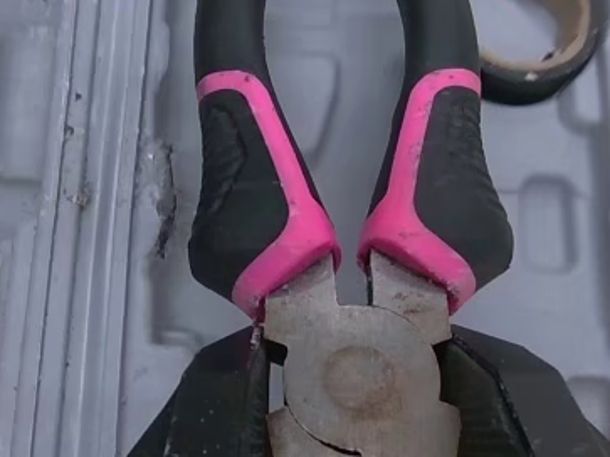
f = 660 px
[request] Estimate how far from the lens the surface at (205,387) is. Give it in cm.
[reply] 7.3
[request] Estimate how far from the lens the surface at (286,197) is. Give it in cm.
[reply] 9.5
[request] Estimate how far from the lens the surface at (91,432) is. Give it in cm.
[reply] 12.5
